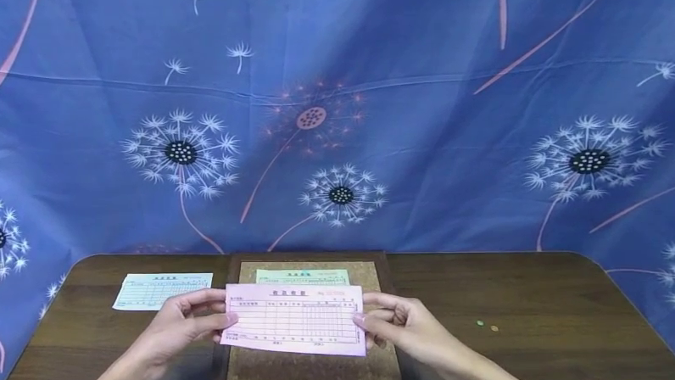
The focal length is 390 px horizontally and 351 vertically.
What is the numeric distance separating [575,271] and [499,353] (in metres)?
0.286

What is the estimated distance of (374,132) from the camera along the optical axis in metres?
0.591

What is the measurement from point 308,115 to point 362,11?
0.509ft

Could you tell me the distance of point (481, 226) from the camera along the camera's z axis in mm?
793

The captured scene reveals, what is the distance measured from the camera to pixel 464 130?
618 millimetres

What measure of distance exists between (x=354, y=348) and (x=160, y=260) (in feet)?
1.580

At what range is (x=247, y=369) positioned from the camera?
57.1cm

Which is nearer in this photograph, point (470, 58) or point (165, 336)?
point (165, 336)

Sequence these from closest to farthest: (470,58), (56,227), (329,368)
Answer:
(470,58)
(329,368)
(56,227)

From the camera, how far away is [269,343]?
0.446m

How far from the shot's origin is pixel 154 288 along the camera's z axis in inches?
26.95

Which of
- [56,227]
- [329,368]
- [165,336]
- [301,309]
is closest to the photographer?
[165,336]

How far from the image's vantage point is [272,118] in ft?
1.725

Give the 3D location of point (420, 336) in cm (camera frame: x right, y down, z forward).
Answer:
(8.6, 17.3, 44.0)

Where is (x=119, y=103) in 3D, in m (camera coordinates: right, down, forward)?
(-0.289, -0.129, 0.485)

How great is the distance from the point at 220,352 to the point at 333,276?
0.808 ft

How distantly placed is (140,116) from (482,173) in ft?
1.777

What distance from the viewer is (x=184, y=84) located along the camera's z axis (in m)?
0.489

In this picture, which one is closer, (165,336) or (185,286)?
(165,336)

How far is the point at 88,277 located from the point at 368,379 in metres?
0.547

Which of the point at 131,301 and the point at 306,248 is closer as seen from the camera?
the point at 131,301

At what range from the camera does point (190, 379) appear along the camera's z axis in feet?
1.796

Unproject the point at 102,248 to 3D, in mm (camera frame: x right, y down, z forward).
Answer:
(-470, 131, 726)
